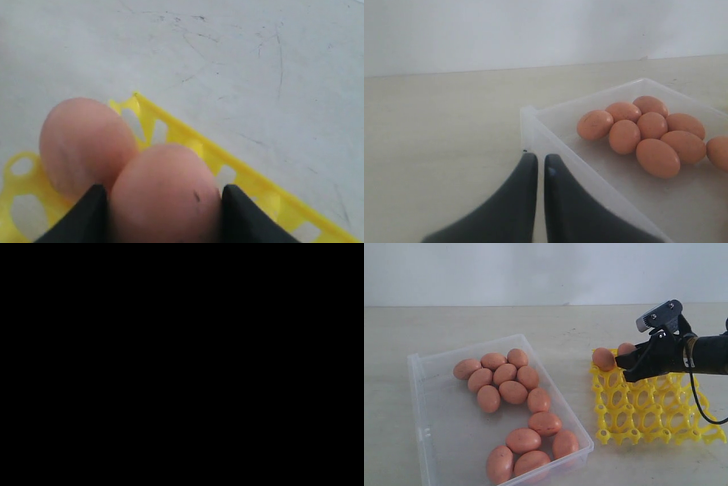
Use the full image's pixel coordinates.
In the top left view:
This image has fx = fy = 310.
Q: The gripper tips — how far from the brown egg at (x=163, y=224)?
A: roughly 2.7 centimetres
